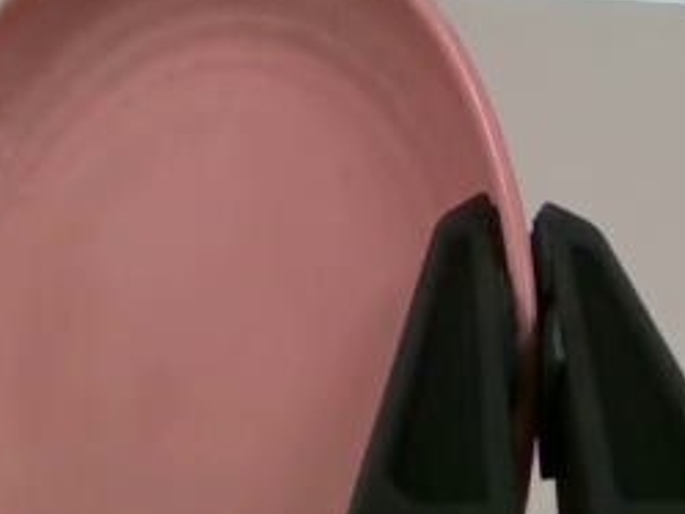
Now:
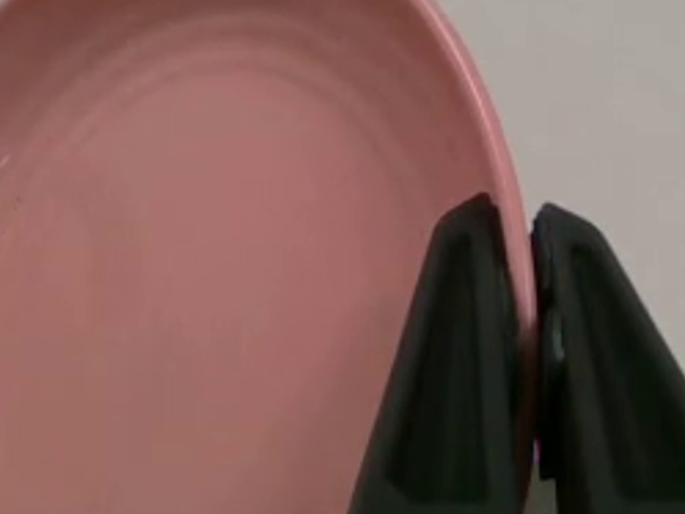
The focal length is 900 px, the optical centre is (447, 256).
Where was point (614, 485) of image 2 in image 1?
on the gripper
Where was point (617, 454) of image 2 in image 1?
on the gripper
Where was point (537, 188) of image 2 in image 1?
hidden
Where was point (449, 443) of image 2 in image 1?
on the gripper
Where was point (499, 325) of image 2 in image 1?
on the gripper
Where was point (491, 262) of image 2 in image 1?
on the gripper
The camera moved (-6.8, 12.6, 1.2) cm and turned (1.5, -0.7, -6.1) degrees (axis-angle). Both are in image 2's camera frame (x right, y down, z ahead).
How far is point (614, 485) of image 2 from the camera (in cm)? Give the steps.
In image 1: it moves with the camera, so can't triangulate
Depth ≈ 8.1 cm
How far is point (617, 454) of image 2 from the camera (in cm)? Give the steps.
In image 1: it moves with the camera, so can't triangulate
Depth ≈ 8.6 cm
